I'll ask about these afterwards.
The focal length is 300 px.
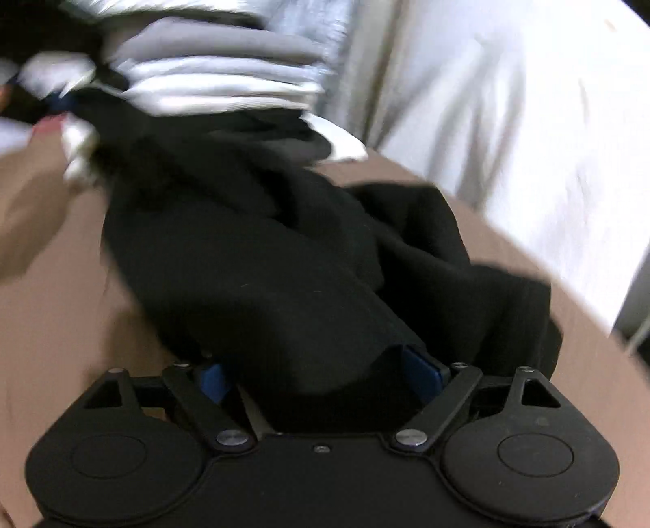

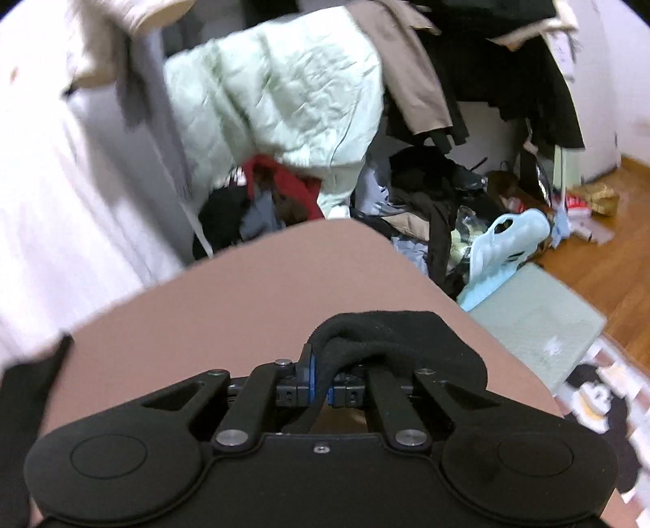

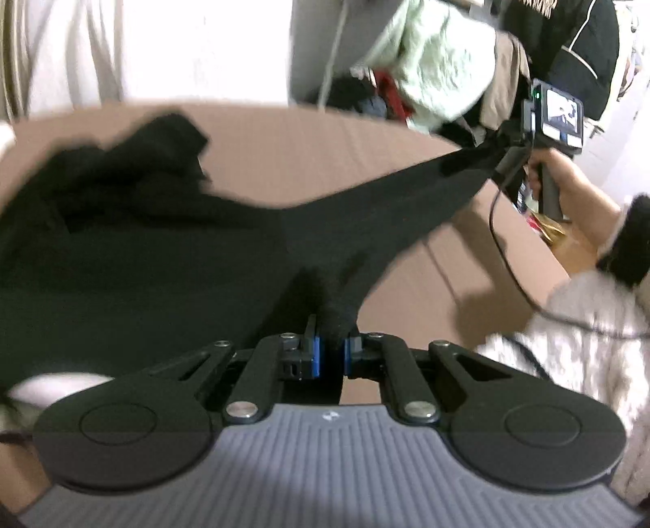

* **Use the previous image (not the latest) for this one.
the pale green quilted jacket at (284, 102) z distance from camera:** 61.6 cm.
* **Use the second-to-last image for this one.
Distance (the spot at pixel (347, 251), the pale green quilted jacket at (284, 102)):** 48.4 cm.
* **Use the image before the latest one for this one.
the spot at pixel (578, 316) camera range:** 76.2 cm.
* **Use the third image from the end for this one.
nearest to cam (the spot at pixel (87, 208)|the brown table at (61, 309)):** The brown table at (61, 309).
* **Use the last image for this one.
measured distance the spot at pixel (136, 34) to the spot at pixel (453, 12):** 95.2 cm.
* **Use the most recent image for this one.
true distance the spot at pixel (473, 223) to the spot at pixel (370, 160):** 20.4 cm.
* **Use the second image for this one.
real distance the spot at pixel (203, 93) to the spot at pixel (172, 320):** 51.6 cm.
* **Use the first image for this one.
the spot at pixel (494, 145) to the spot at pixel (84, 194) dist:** 82.6 cm.
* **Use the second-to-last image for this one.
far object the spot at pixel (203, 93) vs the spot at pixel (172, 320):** The spot at pixel (203, 93).
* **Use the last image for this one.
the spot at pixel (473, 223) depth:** 44.9 cm.
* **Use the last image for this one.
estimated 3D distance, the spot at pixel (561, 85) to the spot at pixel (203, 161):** 120.0 cm.
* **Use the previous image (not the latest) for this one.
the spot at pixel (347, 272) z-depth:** 30.9 cm.
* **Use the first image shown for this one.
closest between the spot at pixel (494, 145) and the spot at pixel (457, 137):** The spot at pixel (494, 145).
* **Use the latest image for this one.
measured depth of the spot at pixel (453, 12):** 70.0 cm.
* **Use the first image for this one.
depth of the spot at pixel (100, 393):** 6.8 cm.
